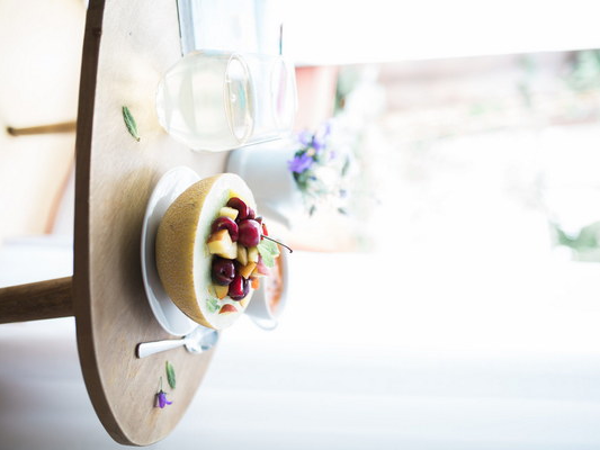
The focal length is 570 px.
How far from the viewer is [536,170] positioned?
181 centimetres

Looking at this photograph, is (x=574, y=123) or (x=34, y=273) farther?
(x=574, y=123)

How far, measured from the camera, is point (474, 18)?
1279 mm

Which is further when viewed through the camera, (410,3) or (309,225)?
(309,225)

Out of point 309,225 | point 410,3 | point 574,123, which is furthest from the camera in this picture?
point 574,123

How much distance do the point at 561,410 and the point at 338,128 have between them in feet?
2.31

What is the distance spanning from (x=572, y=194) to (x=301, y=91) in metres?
0.89

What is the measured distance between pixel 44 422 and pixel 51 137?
2.22ft

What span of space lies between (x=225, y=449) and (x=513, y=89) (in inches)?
69.2

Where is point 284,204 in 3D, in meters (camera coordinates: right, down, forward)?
(-0.03, -0.04, 1.14)

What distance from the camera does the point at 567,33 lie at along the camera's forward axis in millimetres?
1261

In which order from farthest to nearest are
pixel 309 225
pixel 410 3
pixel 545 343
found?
pixel 309 225, pixel 410 3, pixel 545 343

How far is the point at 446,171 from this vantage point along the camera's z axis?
201 centimetres

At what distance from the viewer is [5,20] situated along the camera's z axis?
128 cm

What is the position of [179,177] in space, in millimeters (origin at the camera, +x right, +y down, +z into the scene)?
(-181, -72, 854)

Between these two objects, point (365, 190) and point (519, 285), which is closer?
point (519, 285)

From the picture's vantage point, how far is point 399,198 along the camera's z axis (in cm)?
195

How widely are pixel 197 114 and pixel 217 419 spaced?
62cm

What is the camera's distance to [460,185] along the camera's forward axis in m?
1.87

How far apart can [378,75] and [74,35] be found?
1309mm

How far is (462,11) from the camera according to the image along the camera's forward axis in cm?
128

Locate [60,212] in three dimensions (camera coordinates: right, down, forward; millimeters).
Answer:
(-622, -34, 1484)

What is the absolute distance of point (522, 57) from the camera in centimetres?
219
